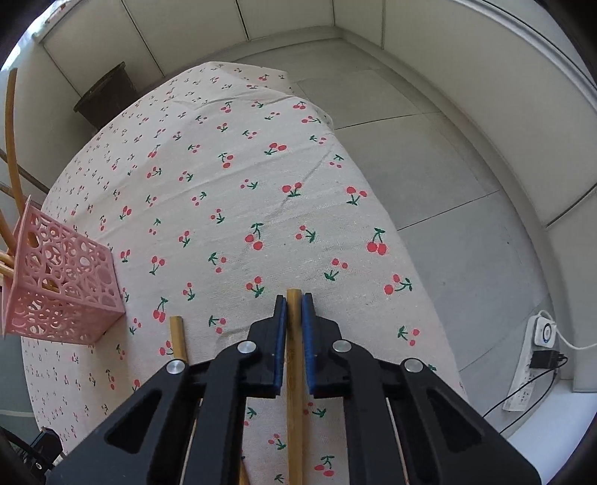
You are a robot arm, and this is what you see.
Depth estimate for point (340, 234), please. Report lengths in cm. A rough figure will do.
14
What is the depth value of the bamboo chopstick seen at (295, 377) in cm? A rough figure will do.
11
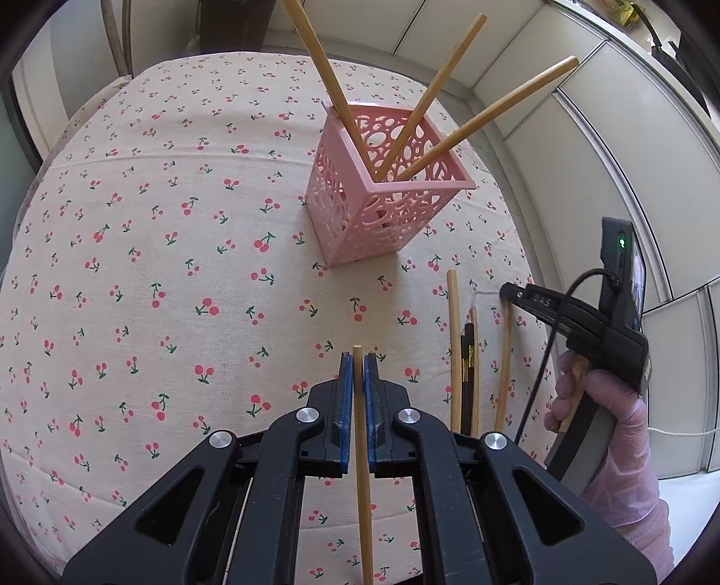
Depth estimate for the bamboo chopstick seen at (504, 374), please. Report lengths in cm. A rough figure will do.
24
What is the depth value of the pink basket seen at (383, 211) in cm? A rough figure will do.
15
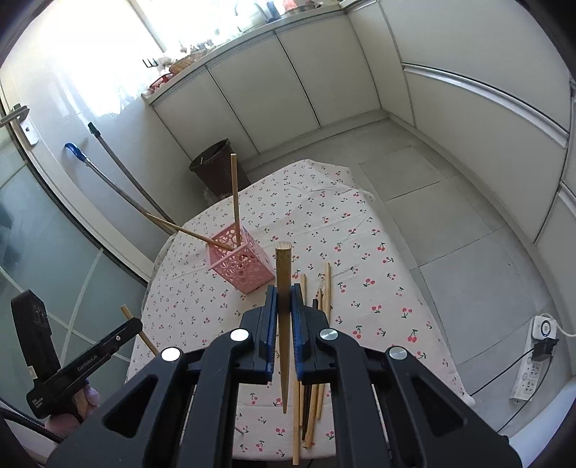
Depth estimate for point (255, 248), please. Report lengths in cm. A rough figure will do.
36
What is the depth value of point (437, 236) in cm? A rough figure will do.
55
